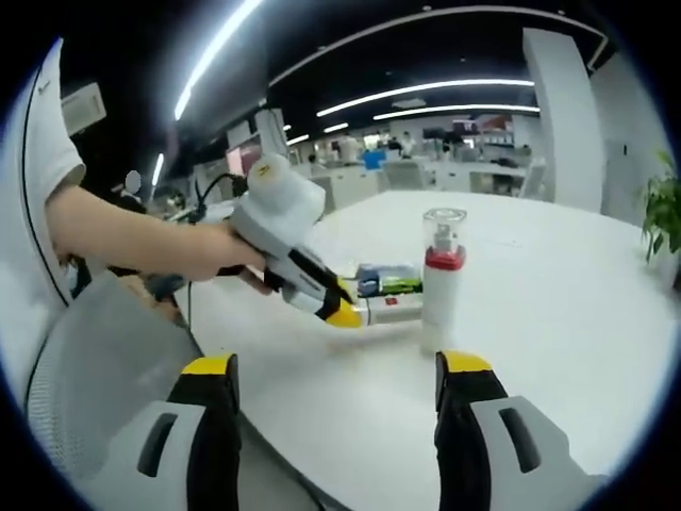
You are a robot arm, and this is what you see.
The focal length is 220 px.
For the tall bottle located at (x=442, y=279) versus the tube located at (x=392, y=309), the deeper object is the tube.
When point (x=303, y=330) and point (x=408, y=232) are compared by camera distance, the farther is point (x=408, y=232).
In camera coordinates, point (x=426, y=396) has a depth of 19.1 centimetres.
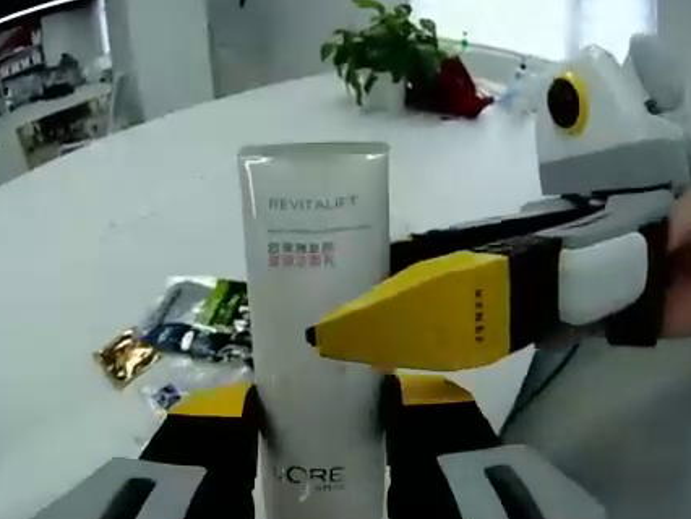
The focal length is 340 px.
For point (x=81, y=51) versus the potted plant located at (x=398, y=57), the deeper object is point (x=81, y=51).
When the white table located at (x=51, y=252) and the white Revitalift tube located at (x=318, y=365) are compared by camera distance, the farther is the white table.
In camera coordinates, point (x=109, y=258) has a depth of 41.9 centimetres.
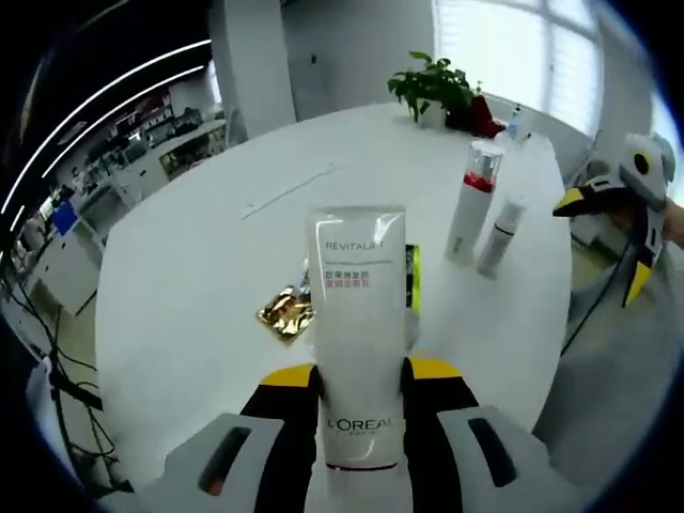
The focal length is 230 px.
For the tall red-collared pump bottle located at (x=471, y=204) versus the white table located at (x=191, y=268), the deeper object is the white table.
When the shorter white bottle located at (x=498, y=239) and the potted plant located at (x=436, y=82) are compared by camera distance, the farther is the potted plant.
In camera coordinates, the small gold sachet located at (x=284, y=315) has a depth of 26.4 centimetres.
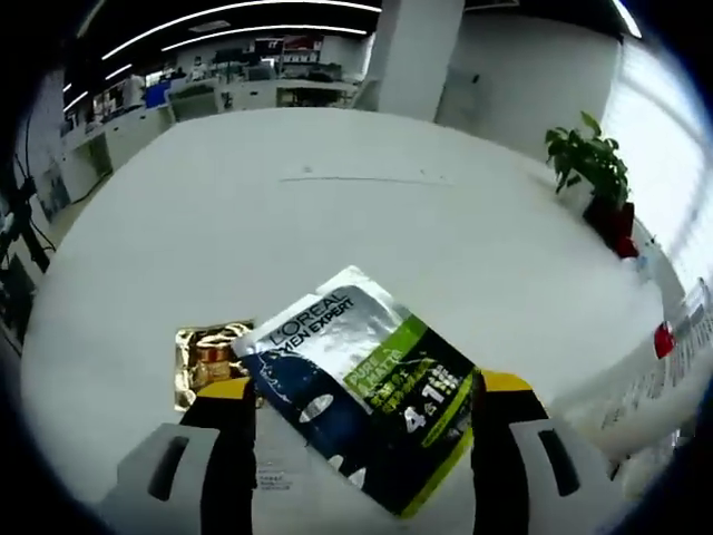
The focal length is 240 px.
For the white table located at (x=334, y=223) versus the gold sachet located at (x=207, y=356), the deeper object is the white table.
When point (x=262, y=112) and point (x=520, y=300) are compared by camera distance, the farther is point (x=262, y=112).
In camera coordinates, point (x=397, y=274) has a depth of 20.8 centimetres.
